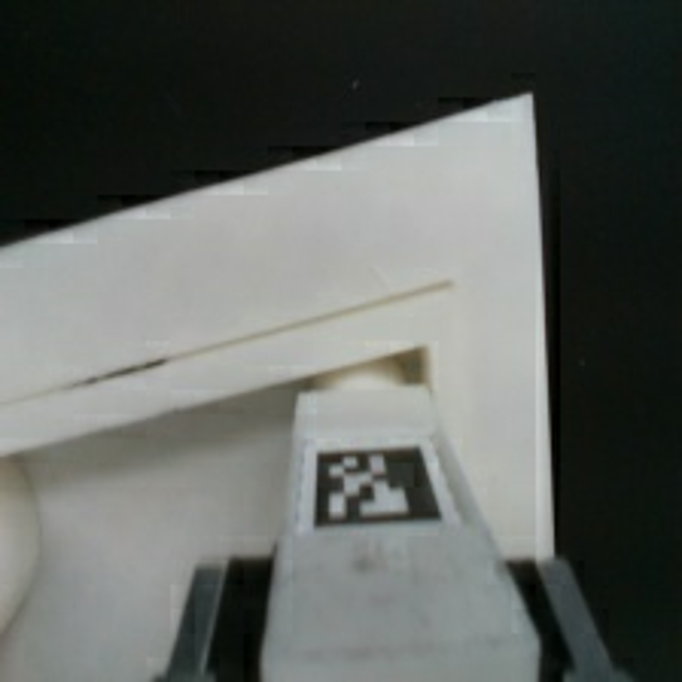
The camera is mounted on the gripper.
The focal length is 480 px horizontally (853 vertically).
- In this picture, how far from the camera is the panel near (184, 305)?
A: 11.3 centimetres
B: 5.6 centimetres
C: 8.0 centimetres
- A: 11.3 centimetres
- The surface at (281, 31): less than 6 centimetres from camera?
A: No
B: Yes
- A: No
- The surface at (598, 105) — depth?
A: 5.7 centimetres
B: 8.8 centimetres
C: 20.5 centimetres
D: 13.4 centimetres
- D: 13.4 centimetres
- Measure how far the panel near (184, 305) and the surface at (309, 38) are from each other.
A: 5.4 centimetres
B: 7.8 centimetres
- A: 5.4 centimetres
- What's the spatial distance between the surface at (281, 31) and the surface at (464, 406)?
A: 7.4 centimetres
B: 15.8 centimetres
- A: 7.4 centimetres
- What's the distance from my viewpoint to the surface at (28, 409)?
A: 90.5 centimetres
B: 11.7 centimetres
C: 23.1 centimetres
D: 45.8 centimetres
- B: 11.7 centimetres
